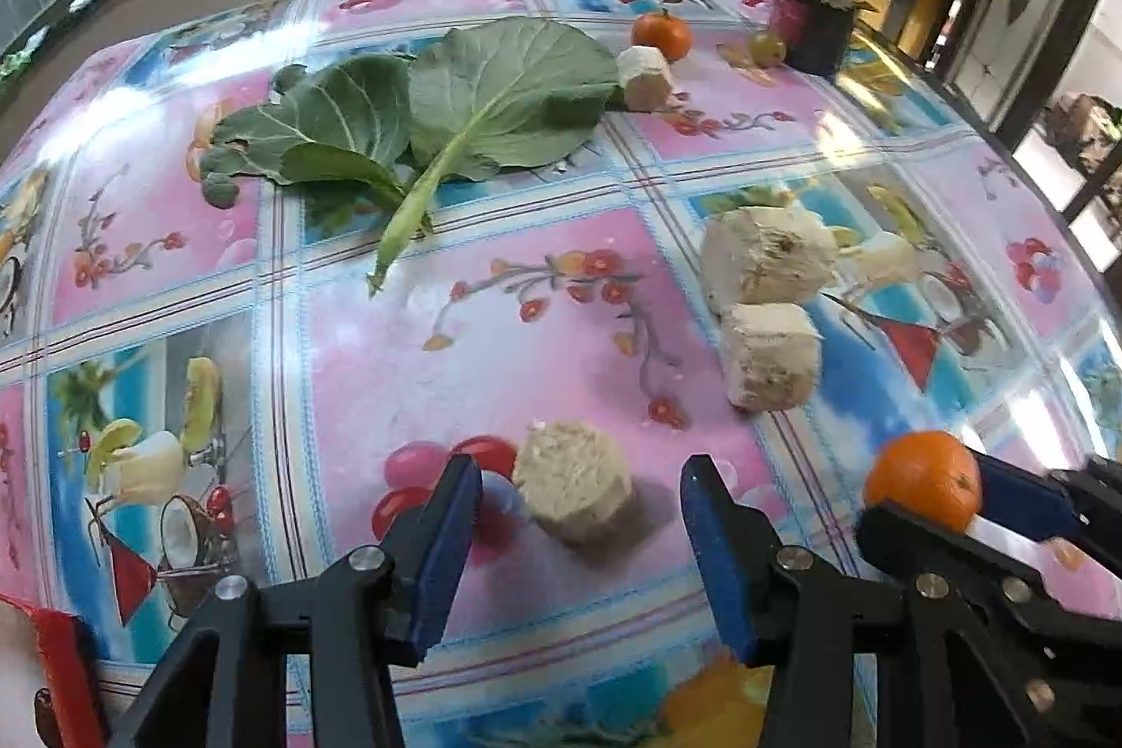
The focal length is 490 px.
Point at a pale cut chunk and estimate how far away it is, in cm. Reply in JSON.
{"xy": [575, 482], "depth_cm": 10.2}
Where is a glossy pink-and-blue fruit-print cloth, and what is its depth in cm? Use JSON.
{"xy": [508, 319], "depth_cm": 14.9}
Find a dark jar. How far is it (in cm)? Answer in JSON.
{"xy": [812, 15], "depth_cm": 21.2}
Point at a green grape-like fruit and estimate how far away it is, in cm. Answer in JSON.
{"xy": [768, 48], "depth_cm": 23.1}
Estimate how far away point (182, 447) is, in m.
0.12
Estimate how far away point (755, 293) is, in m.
0.13
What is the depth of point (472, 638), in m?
0.10
